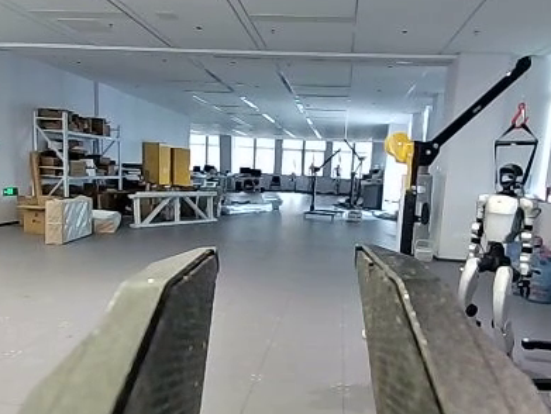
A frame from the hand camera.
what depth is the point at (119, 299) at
I'd say 0.07 m.
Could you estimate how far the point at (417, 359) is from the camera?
About 0.06 m.
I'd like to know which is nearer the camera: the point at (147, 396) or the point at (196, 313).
The closer one is the point at (147, 396).
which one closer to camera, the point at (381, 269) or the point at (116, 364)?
That would be the point at (116, 364).
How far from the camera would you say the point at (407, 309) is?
Looks like 0.07 m.
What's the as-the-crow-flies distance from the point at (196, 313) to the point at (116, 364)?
Somewhere around 0.02 m.
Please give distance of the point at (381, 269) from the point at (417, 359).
It's about 0.02 m.
